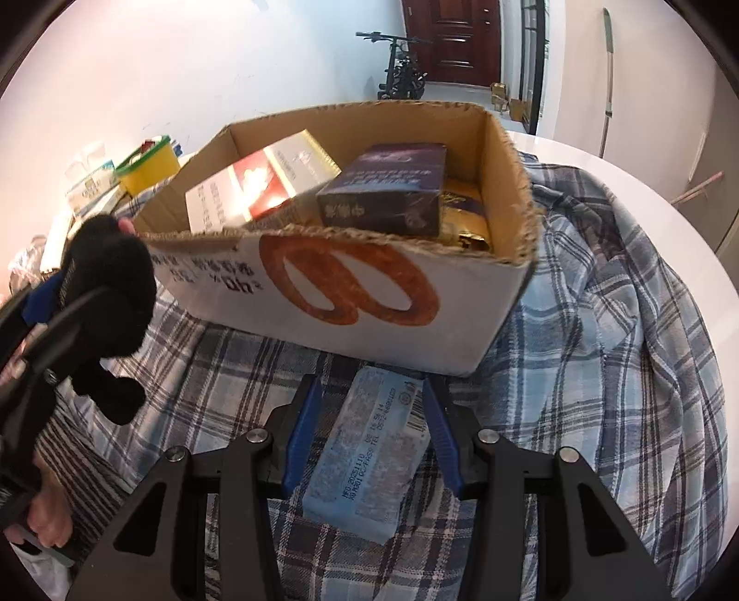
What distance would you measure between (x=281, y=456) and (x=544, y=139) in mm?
470

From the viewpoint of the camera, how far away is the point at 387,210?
0.107m

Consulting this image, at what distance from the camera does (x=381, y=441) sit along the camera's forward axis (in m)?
0.113

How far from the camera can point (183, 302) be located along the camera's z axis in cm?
17.3

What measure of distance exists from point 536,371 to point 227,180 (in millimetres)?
195

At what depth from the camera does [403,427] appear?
0.375 ft

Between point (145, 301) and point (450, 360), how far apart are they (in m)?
0.128

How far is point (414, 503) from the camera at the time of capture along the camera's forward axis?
11.2 cm

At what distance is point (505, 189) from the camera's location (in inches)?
4.17

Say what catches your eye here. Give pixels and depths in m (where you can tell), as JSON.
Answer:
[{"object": "checked shirt cloth", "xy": [601, 324], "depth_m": 0.130}, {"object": "pale blue tissue pack", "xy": [370, 444], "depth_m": 0.113}, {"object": "cardboard box", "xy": [370, 296], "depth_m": 0.102}, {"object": "smooth white tabletop", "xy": [670, 222]}]

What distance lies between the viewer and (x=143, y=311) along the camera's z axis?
0.078 meters

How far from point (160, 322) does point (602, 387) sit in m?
0.328

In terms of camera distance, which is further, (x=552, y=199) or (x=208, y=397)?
(x=552, y=199)

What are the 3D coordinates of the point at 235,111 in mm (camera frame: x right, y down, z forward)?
(-504, -751, 801)

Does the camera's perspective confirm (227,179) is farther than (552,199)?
No

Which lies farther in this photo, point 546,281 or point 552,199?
point 552,199

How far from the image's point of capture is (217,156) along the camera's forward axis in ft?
0.600

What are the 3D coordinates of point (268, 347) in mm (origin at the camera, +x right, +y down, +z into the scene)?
(-64, 25, 173)
